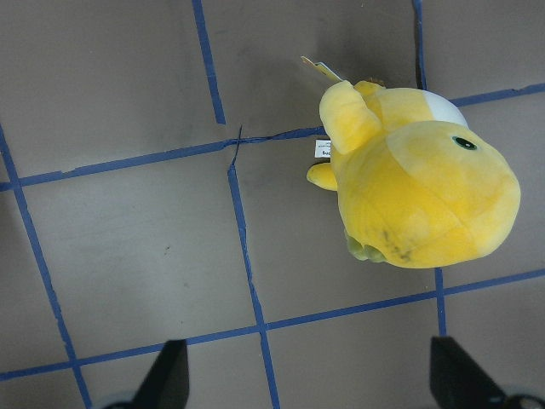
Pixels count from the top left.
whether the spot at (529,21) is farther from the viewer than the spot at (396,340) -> no
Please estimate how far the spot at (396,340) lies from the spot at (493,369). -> 0.151 metres
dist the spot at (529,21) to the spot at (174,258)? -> 0.503 metres
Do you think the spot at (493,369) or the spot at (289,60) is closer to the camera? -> the spot at (289,60)
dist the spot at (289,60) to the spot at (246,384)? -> 0.418 metres
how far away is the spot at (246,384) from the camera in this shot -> 0.533 metres
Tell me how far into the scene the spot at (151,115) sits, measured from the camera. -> 0.449 metres
